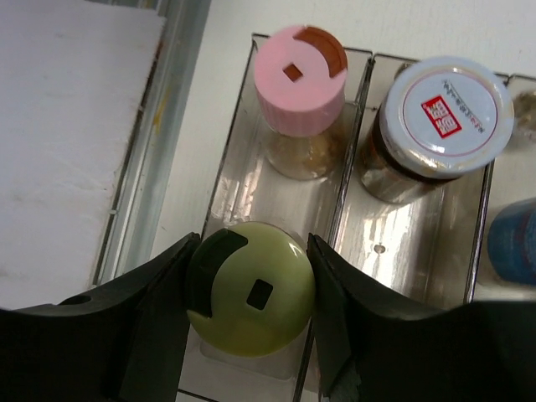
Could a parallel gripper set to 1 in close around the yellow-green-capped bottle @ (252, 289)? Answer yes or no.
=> No.
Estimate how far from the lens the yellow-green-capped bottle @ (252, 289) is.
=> 4.4 in.
